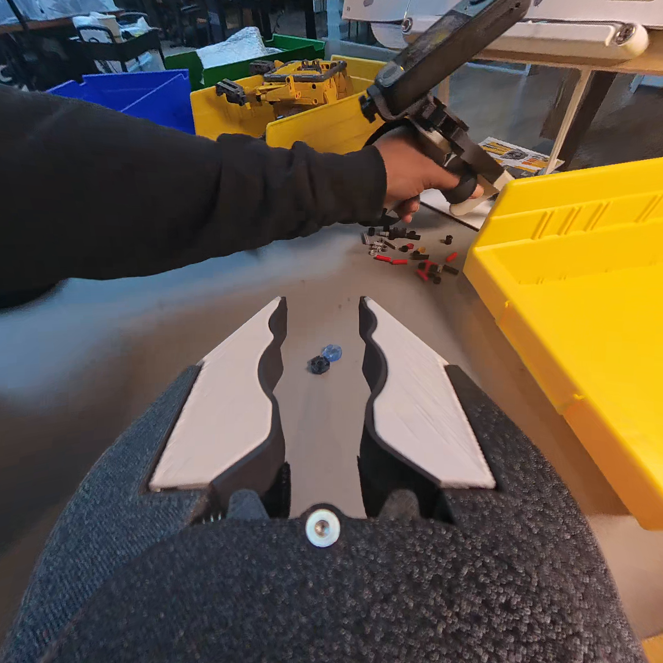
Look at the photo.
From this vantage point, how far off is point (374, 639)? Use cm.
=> The camera is 4.1 cm from point (374, 639).
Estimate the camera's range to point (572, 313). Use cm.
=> The camera is 27.0 cm from point (572, 313).
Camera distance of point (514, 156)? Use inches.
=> The camera is 18.7 in from point (514, 156).
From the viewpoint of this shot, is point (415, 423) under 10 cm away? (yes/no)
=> yes
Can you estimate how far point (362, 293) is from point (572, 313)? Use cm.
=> I get 18.4 cm.
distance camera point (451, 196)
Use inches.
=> The camera is 12.0 in from point (451, 196).
